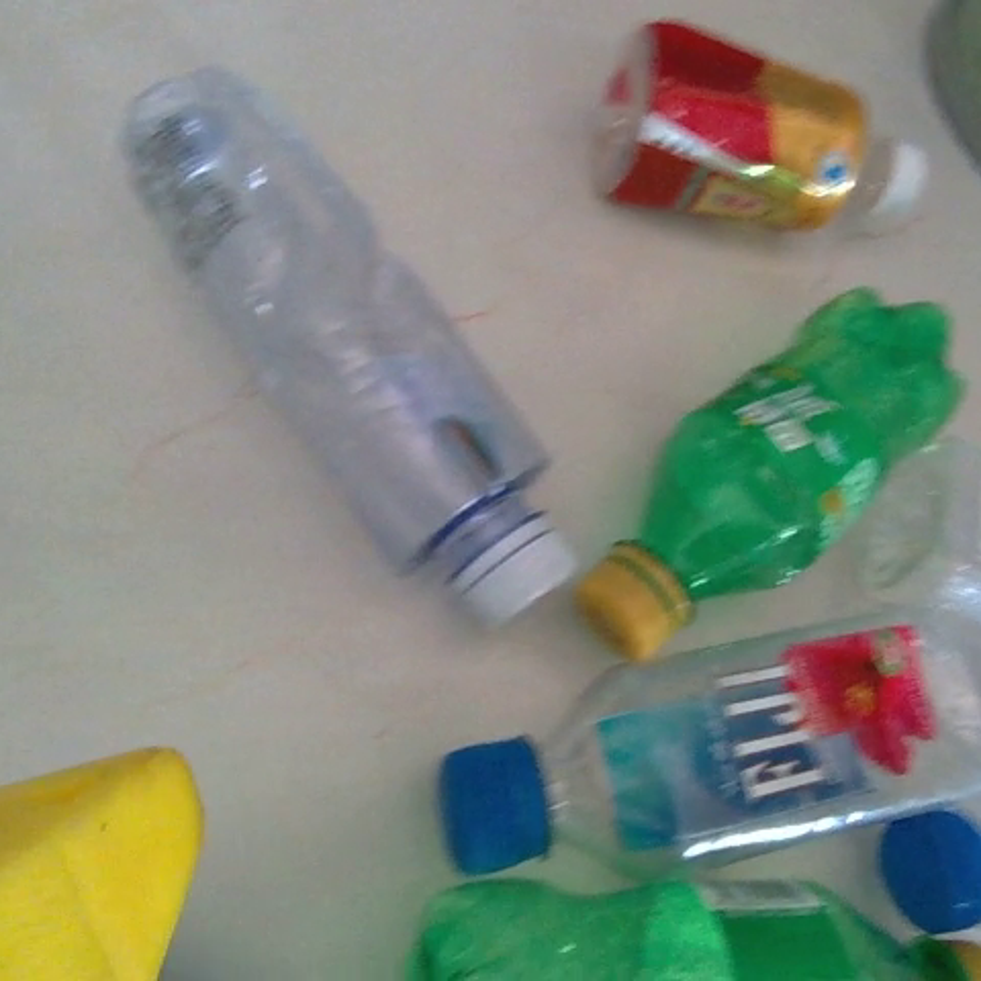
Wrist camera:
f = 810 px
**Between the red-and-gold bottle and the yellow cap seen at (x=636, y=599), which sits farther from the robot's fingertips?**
red-and-gold bottle

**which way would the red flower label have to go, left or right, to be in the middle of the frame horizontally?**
left

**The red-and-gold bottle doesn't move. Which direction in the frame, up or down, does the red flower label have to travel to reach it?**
up

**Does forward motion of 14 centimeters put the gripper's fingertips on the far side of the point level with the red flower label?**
yes

